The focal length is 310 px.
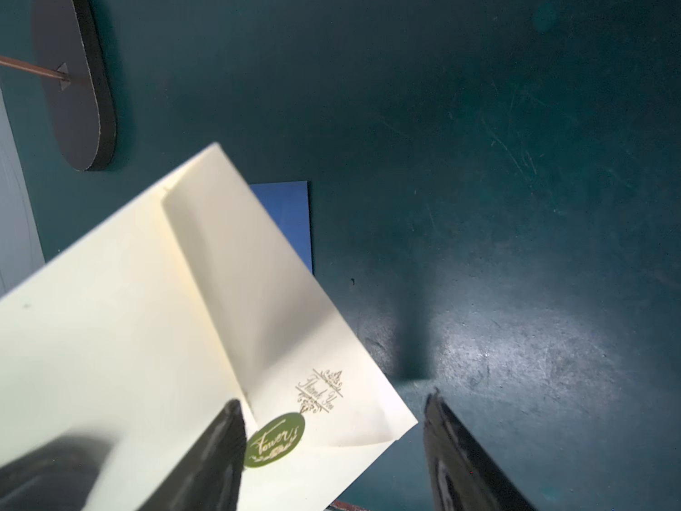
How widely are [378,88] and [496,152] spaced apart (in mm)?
92

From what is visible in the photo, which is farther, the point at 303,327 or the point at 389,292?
the point at 389,292

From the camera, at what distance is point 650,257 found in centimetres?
17.5

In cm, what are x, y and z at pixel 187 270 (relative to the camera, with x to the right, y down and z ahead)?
(-4.2, 0.4, 8.2)

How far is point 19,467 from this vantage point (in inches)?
2.99

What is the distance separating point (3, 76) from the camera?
483 mm

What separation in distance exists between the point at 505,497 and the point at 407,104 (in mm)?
209

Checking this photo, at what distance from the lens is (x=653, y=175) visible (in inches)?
6.62

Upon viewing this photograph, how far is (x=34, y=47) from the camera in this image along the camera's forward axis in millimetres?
388

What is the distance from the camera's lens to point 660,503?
0.193m

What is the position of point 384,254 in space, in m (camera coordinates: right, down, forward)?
(0.034, -0.002, 0.241)

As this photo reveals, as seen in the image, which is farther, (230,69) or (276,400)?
(230,69)

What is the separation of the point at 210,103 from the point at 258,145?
0.073 meters

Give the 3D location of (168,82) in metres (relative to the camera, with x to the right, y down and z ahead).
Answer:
(-0.186, -0.174, 0.315)

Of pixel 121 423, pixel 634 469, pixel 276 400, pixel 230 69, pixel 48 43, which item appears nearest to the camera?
pixel 121 423

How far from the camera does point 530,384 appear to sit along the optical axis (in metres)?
0.212

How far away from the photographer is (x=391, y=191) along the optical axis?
0.230 m

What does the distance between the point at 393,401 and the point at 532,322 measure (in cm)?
10.8

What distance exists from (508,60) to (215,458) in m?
0.234

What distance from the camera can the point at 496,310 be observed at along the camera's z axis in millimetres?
213

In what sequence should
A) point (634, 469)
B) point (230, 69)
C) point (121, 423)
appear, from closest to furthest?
point (121, 423) < point (634, 469) < point (230, 69)

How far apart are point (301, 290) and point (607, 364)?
0.199 meters

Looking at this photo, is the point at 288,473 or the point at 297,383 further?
the point at 288,473
